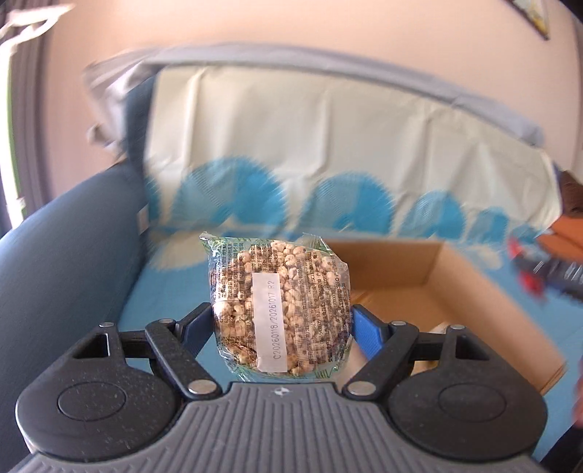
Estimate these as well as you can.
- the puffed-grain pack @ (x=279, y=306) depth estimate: 0.123 m.
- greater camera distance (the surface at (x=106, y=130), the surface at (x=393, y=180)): The surface at (x=393, y=180).
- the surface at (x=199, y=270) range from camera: 0.509 m.
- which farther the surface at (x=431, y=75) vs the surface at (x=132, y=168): The surface at (x=431, y=75).
